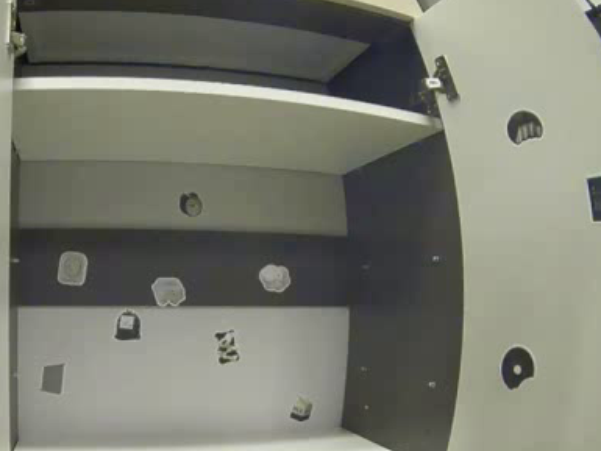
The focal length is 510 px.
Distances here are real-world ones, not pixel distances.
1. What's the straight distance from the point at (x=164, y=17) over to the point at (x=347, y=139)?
11.4 in
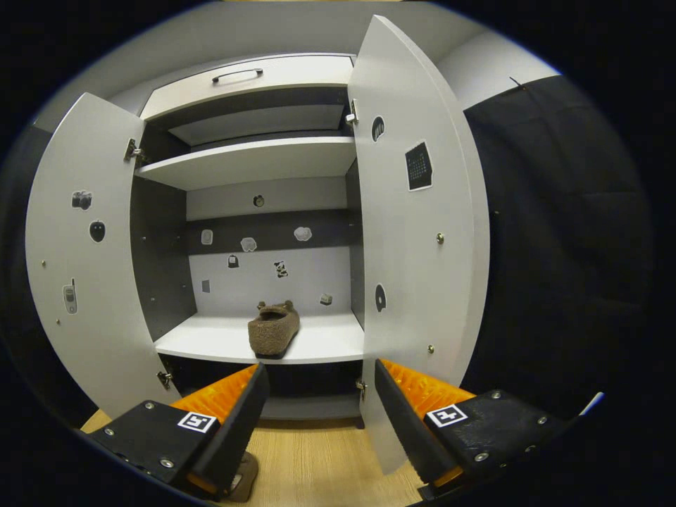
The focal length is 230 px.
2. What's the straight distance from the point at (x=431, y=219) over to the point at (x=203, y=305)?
28.3 in
